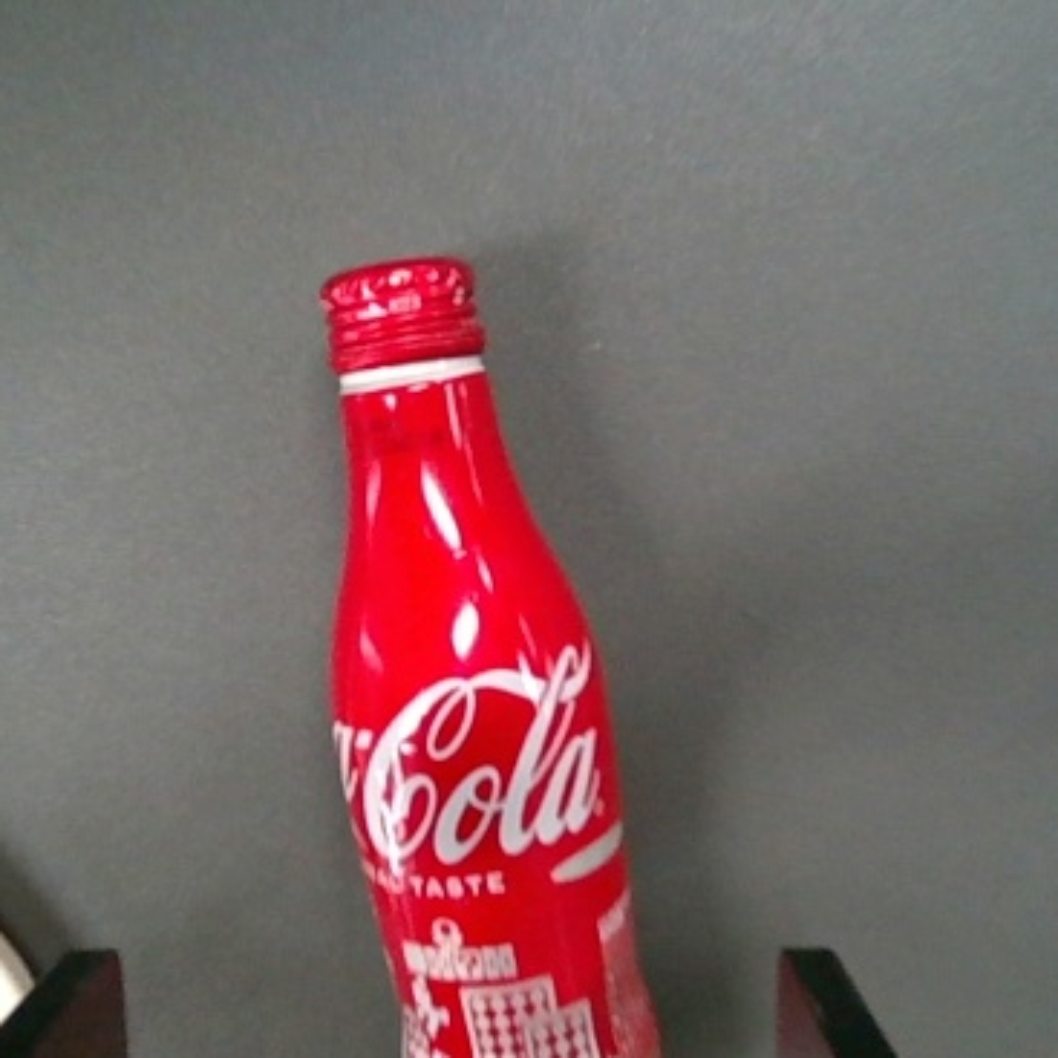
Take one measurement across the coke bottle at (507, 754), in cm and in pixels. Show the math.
Real span: about 4.9 cm
Edge pixels: (345, 783), (609, 737)
Span in the image = sqrt((609 - 345)^2 + (783 - 737)^2) = 268 px
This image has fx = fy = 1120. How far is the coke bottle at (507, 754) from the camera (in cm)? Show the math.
Distance from the camera = focal length * real span / span in the image = 1120 * 4.9 / 268 = 20.5 cm
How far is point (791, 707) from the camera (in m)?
0.237
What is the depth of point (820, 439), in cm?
22.7
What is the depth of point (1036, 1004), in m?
0.246
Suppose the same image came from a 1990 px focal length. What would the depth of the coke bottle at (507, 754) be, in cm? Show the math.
Distance from the camera = focal length * real span / span in the image = 1990 * 4.9 / 268 = 36.4 cm
